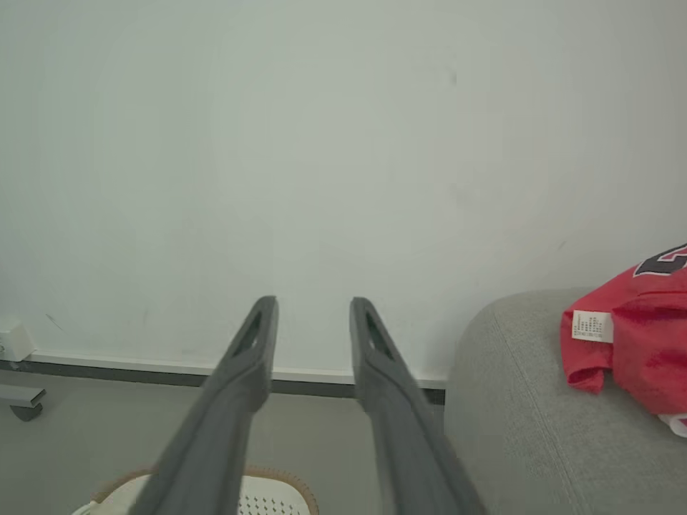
**Question:** How far apart are the seat located at column 527, row 429 and point column 91, row 483 in real space, point to point (mm)? Just the number.
**Answer:** 713

**Question:** I'm checking: the seat located at column 527, row 429 further than 500 millimeters from the camera?
**Answer:** No

**Question:** I'd like the distance from the camera to point column 269, row 492. I need it in mm. Just the number.
**Answer:** 446

**Question:** Who's closer to the camera, point column 513, row 489 or point column 86, row 387?
**Answer:** point column 513, row 489

